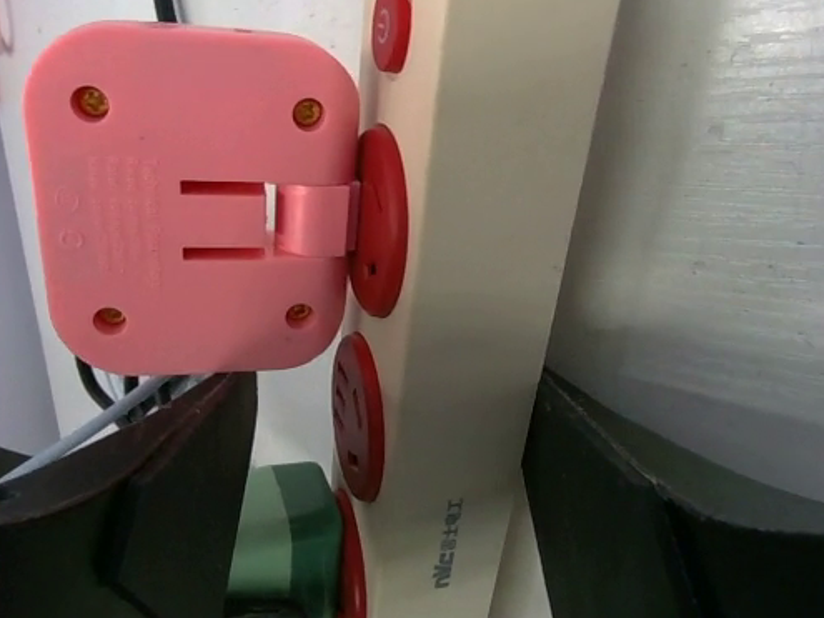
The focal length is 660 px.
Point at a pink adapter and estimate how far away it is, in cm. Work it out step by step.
Location: (165, 129)
Opposite edges: (35, 202), (404, 186)
Size in the image = sqrt((404 - 35)^2 + (202 - 186)^2) = 369 px
Actual size: about 6.2 cm
Depth = focal length * actual size / size in the image = 660 * 6.2 / 369 = 11.1 cm
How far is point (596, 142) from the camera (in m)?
0.125
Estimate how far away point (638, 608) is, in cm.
7.7
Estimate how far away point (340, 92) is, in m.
0.115
